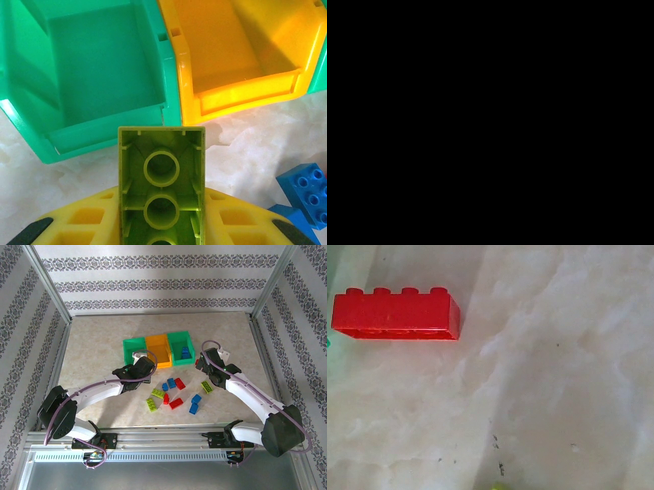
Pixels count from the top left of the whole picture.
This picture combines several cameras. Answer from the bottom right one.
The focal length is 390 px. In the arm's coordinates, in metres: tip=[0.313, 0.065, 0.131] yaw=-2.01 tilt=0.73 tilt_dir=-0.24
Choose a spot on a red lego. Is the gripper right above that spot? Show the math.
Red lego: pixel (396, 315)
Where the gripper would land: (509, 438)
Error right in the picture ~ -0.054 m
Error up in the picture ~ 0.062 m
Picture right, in the arm's axes = (cos(yaw), sin(yaw)) = (cos(-2.01), sin(-2.01)) = (-0.425, -0.905)
Picture up, in the arm's axes = (-sin(yaw), cos(yaw)) = (0.905, -0.425)
Move = error right * picture right + error up * picture up = -0.054 * (-0.425, -0.905) + 0.062 * (0.905, -0.425) = (0.079, 0.023) m
Goal = tip + move = (0.313, 0.065) + (0.079, 0.023) = (0.392, 0.088) m
Length of the move = sqrt(0.079**2 + 0.023**2) = 0.082 m
Lined up (within 0.02 m)? 0.082 >= 0.02, so no
